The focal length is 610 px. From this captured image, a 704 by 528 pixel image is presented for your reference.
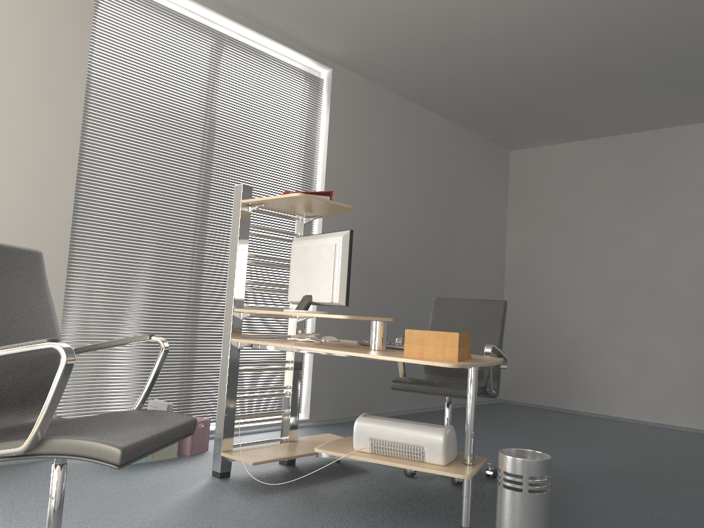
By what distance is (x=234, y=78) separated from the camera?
4.42 metres

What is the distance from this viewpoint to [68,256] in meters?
3.53

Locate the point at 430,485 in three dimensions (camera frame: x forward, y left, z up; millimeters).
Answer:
(3305, -427, -1202)

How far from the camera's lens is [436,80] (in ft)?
17.5

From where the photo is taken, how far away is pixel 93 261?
3.64 meters

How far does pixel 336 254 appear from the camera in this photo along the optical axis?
2991 mm

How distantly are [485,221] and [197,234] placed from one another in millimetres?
3765

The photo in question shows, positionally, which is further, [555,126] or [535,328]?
[535,328]

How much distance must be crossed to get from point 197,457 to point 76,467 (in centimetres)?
67

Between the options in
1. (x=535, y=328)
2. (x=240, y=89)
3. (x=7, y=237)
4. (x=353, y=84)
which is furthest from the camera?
(x=535, y=328)

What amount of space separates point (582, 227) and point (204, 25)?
449 cm

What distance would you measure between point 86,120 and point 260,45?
5.31ft

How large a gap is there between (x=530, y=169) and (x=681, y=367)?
2.70 meters

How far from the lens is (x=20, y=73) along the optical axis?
3.28m

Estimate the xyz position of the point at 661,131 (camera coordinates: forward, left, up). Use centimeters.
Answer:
(624, -317, 135)

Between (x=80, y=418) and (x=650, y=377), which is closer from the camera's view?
(x=80, y=418)

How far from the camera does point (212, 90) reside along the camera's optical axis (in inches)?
169

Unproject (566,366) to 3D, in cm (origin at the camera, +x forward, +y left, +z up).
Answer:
(664, -233, -111)

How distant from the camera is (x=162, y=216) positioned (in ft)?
13.1

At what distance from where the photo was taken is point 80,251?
358 cm

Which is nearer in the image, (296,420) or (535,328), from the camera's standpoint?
(296,420)

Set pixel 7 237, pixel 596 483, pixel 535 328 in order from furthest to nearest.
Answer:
pixel 535 328, pixel 596 483, pixel 7 237

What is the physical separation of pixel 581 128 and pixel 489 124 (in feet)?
3.16
